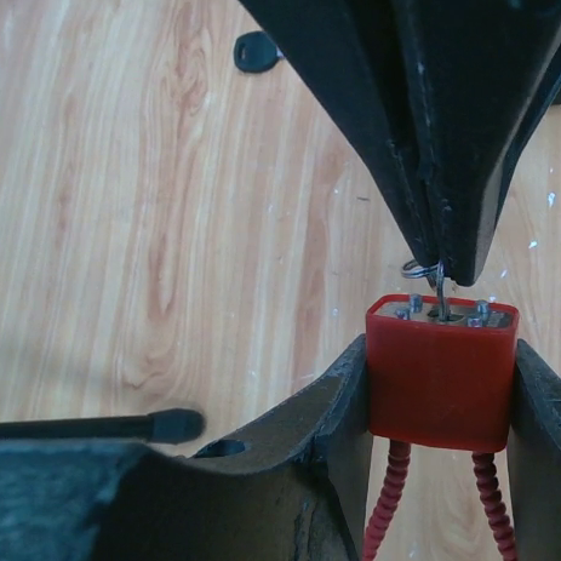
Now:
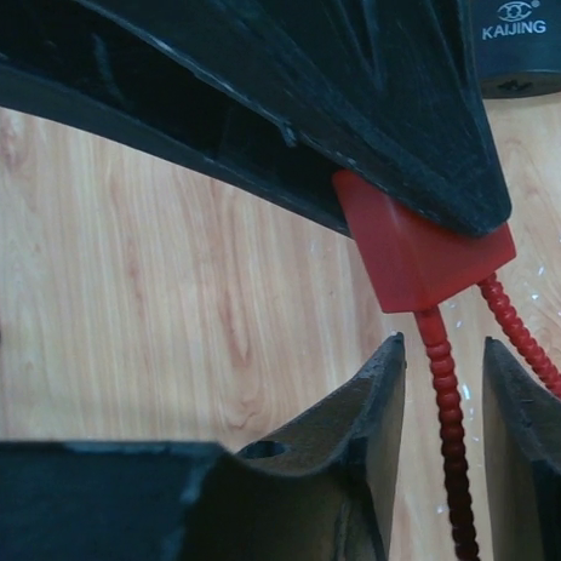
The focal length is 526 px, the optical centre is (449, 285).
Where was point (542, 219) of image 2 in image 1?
[514, 223]
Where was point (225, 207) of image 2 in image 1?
[188, 150]
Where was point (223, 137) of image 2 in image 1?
moved
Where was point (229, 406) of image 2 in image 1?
[131, 361]
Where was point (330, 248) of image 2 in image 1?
[289, 212]
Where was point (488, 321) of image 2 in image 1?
hidden
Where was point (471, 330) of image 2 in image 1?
hidden
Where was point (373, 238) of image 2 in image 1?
moved
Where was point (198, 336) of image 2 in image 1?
[117, 278]
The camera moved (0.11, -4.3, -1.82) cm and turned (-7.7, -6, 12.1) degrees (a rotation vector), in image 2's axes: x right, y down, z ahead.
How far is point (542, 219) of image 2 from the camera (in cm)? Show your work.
Match in image 1: (514, 223)
Lens distortion: small
Corrected for the turn = (514, 223) rotated by (7.7, 6, -12.1) degrees = (550, 129)
Disparity in y = 129 - 219 = -90 px
Pixels from centre = 129 - 285 = -156 px
Depth = (focal length × move down - pixels from centre × move ahead) / disparity = (526 × (-4.3) - (-156) × (-1.82)) / (-90) = (-2261.8 - 283.92) / (-90) = -2545.72 / (-90) = 28.3 cm
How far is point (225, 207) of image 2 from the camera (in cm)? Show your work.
Match in image 1: (188, 150)
Lens distortion: small
Corrected for the turn = (188, 150) rotated by (7.7, 6, -12.1) degrees = (216, 133)
Disparity in y = 133 - 207 = -74 px
Pixels from centre = 133 - 285 = -152 px
Depth = (focal length × move down - pixels from centre × move ahead) / disparity = (526 × (-4.3) - (-152) × (-1.82)) / (-74) = (-2261.8 - 276.64) / (-74) = -2538.44 / (-74) = 34.3 cm
